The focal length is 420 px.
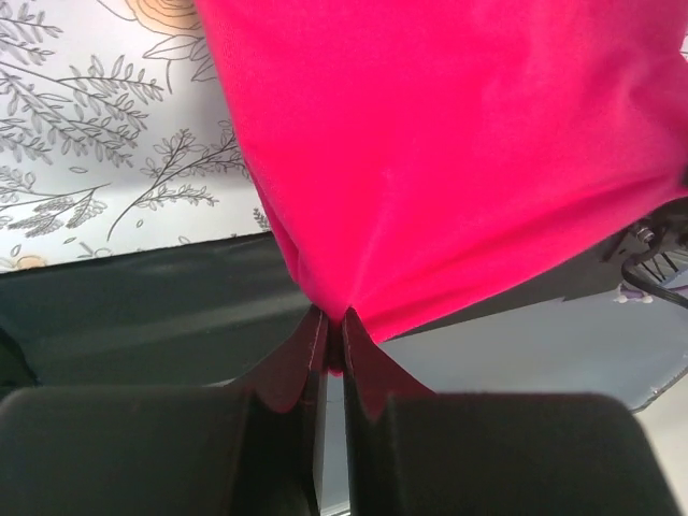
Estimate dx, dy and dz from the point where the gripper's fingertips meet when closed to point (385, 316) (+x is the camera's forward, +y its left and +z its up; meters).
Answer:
(0.026, -0.022, -0.005)

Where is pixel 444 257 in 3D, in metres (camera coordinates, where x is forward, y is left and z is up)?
(0.185, -0.048, 0.002)

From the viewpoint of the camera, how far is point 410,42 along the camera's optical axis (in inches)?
6.24

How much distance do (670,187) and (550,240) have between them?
0.242ft

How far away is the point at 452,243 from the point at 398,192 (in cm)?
3.5

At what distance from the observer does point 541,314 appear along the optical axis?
38.1 cm

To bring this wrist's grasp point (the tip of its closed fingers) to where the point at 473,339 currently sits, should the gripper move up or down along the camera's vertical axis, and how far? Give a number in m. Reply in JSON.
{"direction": "down", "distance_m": 0.050}

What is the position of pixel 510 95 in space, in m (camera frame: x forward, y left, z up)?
(0.178, -0.074, 0.071)

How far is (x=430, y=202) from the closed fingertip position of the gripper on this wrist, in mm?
68

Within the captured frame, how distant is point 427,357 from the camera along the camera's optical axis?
0.37 m

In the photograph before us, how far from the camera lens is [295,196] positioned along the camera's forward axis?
6.19 inches

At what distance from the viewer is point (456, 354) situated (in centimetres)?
38.1

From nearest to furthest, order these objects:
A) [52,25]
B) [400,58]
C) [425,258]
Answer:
[52,25]
[400,58]
[425,258]

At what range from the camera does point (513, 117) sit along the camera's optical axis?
0.594ft

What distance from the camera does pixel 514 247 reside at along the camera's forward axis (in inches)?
7.71

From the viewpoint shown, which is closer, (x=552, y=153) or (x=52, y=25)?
(x=52, y=25)

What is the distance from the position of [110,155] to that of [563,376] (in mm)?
543

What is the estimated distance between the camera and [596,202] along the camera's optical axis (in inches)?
8.03

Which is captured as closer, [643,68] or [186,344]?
[643,68]

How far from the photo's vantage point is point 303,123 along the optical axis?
0.521ft

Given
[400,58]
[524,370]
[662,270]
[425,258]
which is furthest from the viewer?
[524,370]

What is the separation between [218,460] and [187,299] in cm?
20.7

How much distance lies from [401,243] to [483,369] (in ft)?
0.98

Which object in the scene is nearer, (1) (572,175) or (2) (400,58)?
(2) (400,58)

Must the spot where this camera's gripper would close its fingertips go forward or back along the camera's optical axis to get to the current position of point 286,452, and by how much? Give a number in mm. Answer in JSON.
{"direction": "back", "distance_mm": 90}

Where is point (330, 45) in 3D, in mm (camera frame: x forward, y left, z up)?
(152, 2, 78)

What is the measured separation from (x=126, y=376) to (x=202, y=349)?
49 millimetres
